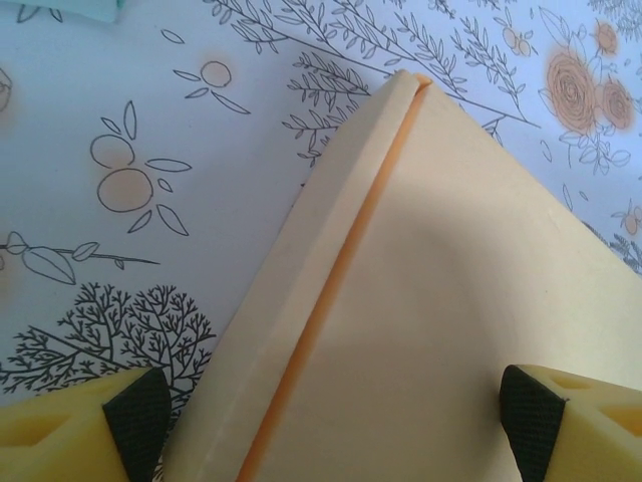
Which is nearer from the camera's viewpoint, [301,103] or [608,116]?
[301,103]

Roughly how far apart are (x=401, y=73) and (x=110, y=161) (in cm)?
7.5

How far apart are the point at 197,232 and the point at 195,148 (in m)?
0.023

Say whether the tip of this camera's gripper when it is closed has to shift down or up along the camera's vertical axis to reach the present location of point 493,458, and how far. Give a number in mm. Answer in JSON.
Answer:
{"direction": "down", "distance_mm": 18}

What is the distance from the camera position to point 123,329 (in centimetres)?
9.4

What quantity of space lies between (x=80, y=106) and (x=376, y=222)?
0.078 metres

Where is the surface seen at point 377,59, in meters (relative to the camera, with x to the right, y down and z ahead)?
(0.019, -0.066, 0.141)

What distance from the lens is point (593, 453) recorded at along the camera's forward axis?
0.200 feet

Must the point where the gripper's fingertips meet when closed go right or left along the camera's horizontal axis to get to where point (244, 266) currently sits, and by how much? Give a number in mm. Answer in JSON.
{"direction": "left", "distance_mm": 24}

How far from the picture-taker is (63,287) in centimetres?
9.0

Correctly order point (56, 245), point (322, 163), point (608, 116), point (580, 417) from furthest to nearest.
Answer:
point (608, 116), point (322, 163), point (56, 245), point (580, 417)

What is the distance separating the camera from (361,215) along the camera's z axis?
84mm

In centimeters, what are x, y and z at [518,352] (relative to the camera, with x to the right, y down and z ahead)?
(5.0, 2.9, 10.0)

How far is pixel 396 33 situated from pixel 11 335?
151mm

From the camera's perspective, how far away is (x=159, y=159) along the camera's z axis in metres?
0.103

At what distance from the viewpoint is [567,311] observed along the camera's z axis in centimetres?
11.0

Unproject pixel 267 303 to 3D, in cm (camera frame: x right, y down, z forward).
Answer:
(-1.3, 1.4, 8.6)

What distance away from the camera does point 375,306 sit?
3.26 inches

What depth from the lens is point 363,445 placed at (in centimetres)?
7.8

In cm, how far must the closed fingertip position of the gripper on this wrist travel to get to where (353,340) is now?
2.0

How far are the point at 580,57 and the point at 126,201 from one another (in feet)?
0.758

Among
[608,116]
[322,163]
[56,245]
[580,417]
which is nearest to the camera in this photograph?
[580,417]

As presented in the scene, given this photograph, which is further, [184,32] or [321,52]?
[321,52]

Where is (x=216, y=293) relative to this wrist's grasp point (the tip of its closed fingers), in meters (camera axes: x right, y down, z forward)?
(-0.031, -0.020, 0.011)

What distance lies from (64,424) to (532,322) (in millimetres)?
107

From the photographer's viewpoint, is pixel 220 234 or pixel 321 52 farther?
pixel 321 52

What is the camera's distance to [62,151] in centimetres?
9.3
